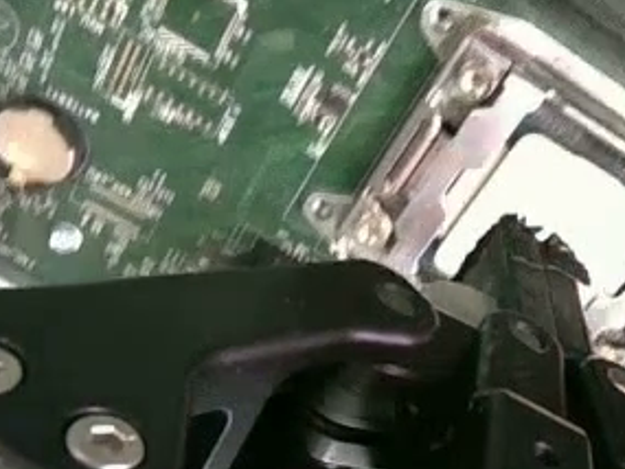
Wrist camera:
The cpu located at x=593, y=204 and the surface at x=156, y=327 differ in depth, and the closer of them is the surface at x=156, y=327.
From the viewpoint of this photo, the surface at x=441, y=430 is 109 mm away.
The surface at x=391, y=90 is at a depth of 202 mm.
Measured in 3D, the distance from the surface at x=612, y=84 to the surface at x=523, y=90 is 20 mm.
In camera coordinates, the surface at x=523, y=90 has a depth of 188 mm.
